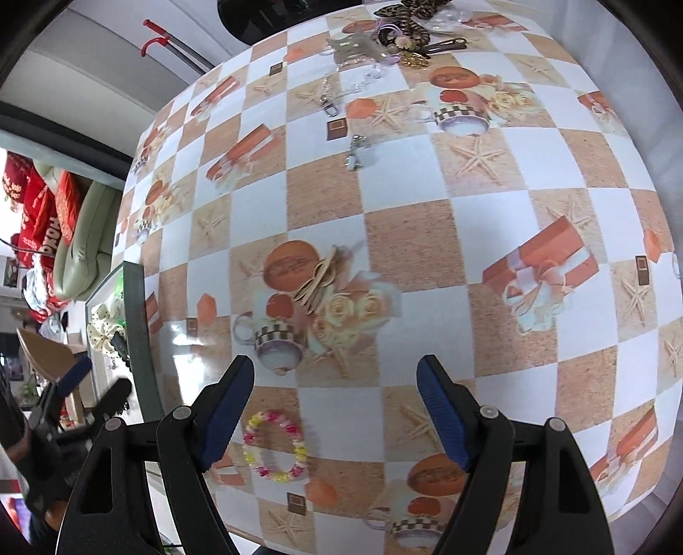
> What's the z-distance of the point at (156, 405) from the camera?
[a] 25 centimetres
[b] 43 centimetres
[c] 75 centimetres
[d] 129 centimetres
a
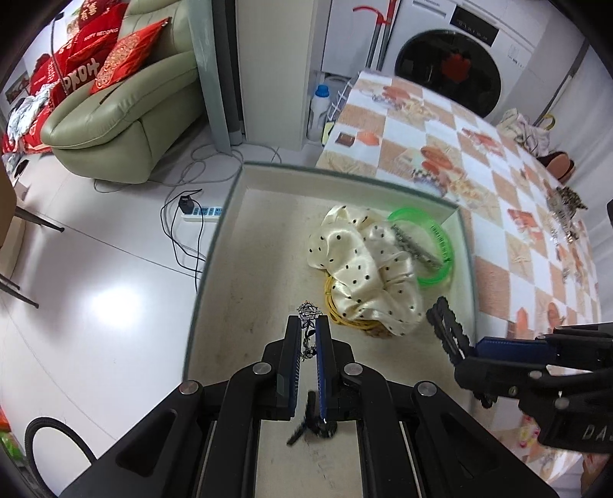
> What's the z-distance of the point at (341, 240) from the camera?
[a] 14 centimetres
[b] 29 centimetres
[c] 59 centimetres
[d] 7 centimetres
a
